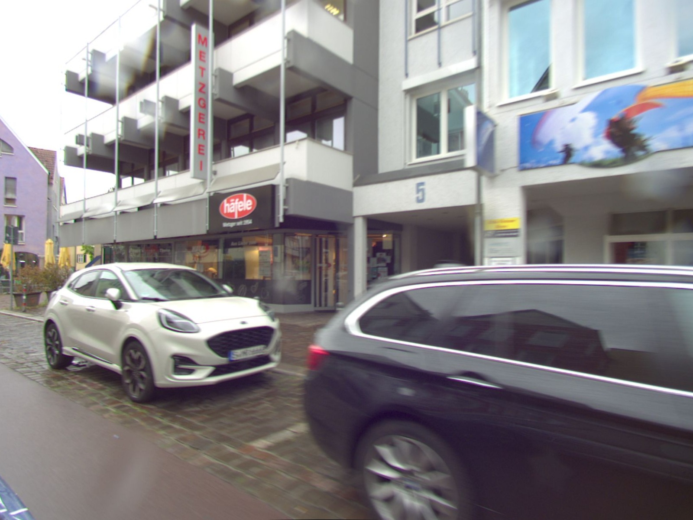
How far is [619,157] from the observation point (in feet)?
23.0

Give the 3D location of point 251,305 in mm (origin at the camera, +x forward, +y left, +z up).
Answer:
(5243, 1165, -538)

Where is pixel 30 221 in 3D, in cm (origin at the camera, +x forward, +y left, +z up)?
(3330, 2521, 300)

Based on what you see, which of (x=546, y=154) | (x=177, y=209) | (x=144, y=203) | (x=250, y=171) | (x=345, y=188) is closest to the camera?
(x=546, y=154)

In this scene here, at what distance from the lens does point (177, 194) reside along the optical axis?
1286 centimetres

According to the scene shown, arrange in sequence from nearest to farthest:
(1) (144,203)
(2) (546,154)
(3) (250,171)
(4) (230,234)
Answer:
1. (2) (546,154)
2. (3) (250,171)
3. (1) (144,203)
4. (4) (230,234)

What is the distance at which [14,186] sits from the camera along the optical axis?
32.9 metres

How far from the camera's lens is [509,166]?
8.03 meters

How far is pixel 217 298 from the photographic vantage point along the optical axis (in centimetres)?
524

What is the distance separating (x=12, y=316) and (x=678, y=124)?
56.2 ft

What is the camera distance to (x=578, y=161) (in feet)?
24.2

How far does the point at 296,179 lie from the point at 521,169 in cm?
496

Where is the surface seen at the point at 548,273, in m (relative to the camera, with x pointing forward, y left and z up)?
(2.15, -0.98, -0.06)

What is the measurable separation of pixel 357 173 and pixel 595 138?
6319mm

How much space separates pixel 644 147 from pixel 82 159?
62.4 ft

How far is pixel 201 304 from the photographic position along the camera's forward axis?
15.9 feet

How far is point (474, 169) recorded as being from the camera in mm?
9995

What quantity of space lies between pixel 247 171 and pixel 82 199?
1274 cm

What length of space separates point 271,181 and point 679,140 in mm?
8346

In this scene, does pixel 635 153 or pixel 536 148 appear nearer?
pixel 635 153

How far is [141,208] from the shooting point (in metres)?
14.4

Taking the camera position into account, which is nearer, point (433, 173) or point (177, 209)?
point (433, 173)

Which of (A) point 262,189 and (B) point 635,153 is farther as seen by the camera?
(A) point 262,189
